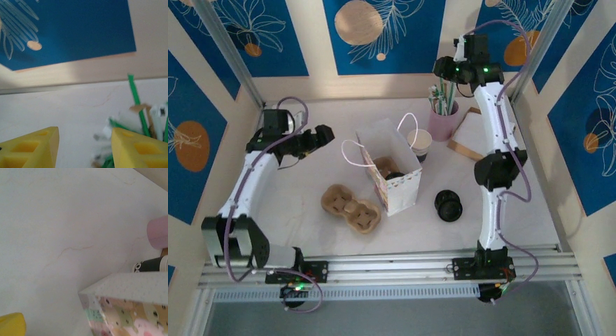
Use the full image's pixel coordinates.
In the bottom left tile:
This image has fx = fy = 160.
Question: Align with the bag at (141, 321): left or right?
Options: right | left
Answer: right

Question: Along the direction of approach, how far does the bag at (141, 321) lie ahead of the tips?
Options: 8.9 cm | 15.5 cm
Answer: 8.9 cm

